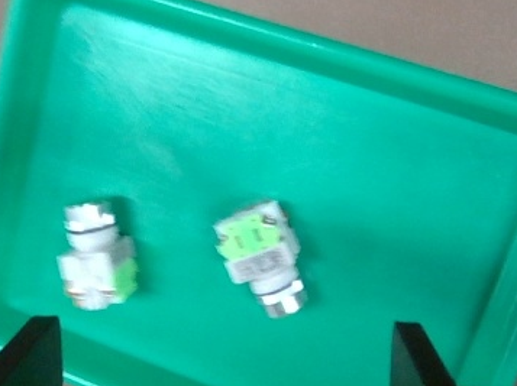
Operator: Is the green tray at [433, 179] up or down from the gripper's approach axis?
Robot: up
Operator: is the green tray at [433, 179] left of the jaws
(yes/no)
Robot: No.
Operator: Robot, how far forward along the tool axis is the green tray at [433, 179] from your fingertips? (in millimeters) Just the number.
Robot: 159
